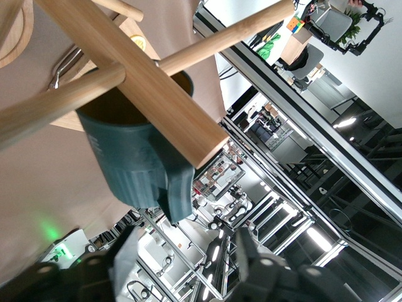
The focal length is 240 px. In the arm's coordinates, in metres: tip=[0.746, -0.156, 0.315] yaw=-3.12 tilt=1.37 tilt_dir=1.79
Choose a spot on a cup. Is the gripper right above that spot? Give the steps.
Cup: at (125, 158)
Where the gripper would land: (134, 189)
Gap right in the image ≈ 0.014 m, after correcting for the viewing angle (in raw pixels, the point is left of the landing spot)
Gap up in the image ≈ 0.024 m
Image right, in the arm's axes = (cos(yaw), sin(yaw)) = (cos(-3.12), sin(-3.12)) = (-1.000, -0.022)
Image up, in the arm's axes = (-sin(yaw), cos(yaw)) = (0.022, -1.000)
Move = gap right * image right + gap up * image up = 0.014 * (-1.000, -0.022) + 0.024 * (0.022, -1.000) = (-0.013, -0.024) m
Goal = tip + move = (0.746, -0.156) + (-0.013, -0.024) = (0.733, -0.180) m
Distance to move = sqrt((-0.013)^2 + (-0.024)^2) = 0.027 m
Lined up (within 0.02 m)? 0.027 >= 0.02, so no
